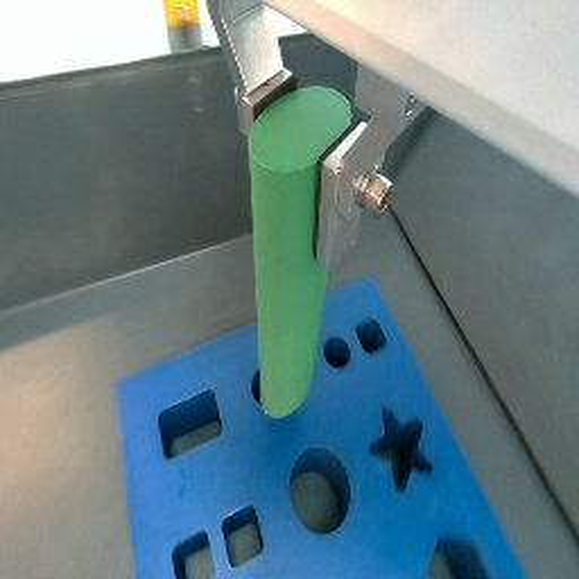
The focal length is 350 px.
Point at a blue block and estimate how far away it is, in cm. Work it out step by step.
Location: (390, 523)
Endpoints: (133, 553), (446, 427)
Size in pixels = sqrt((446 - 133)^2 + (553 - 427)^2) = 337 px
Actual size ≈ 22.8 cm
Distance = focal length * actual size / size in pixels = 350 * 22.8 / 337 = 23.7 cm
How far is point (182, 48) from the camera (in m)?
0.311
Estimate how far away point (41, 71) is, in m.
0.273
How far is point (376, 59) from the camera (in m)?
0.079
